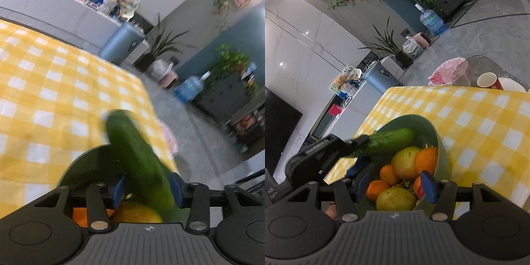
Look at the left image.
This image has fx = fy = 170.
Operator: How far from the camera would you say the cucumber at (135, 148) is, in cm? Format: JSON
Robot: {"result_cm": 12.1}
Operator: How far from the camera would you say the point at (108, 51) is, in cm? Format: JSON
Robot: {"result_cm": 137.2}
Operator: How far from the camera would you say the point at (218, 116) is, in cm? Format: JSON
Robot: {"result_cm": 299.5}
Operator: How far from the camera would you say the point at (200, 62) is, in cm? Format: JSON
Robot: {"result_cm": 217.4}
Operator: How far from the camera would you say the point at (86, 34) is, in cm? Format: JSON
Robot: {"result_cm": 132.1}
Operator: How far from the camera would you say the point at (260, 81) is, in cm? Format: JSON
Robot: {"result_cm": 271.3}
